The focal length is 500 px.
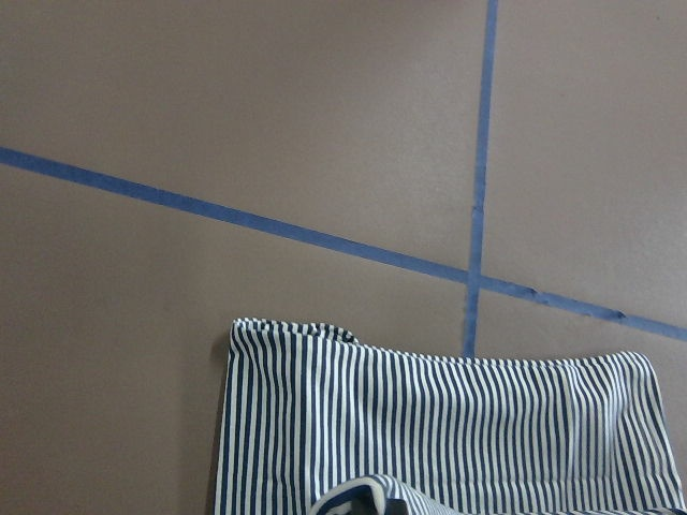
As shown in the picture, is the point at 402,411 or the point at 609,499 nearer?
the point at 402,411

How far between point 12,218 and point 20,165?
0.109 ft

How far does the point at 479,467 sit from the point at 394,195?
0.623 feet

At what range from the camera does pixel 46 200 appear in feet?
0.969

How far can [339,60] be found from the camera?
0.380 metres

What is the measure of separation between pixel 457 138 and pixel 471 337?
0.508ft

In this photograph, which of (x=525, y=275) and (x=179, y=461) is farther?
(x=525, y=275)

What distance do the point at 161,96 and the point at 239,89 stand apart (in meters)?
0.053

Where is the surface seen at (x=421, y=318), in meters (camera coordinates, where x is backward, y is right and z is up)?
(-0.340, 0.053, -0.039)

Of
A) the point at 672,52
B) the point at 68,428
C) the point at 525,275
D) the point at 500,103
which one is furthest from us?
the point at 672,52

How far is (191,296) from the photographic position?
30.3 centimetres

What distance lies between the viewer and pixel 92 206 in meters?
0.302

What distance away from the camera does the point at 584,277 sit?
387 mm

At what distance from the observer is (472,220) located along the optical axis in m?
0.373

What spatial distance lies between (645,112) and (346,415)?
0.393m

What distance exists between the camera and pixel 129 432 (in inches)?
10.81

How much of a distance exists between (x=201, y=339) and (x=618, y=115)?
0.406 m

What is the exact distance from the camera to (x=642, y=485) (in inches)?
13.46

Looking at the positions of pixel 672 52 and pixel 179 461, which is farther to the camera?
pixel 672 52

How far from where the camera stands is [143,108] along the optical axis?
0.327 metres

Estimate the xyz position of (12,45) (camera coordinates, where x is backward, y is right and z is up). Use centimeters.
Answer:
(-31.4, -21.0, 13.6)

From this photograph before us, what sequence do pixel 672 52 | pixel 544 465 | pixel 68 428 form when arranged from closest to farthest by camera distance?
1. pixel 68 428
2. pixel 544 465
3. pixel 672 52

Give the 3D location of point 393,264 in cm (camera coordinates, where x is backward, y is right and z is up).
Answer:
(-34.5, 3.4, -0.3)
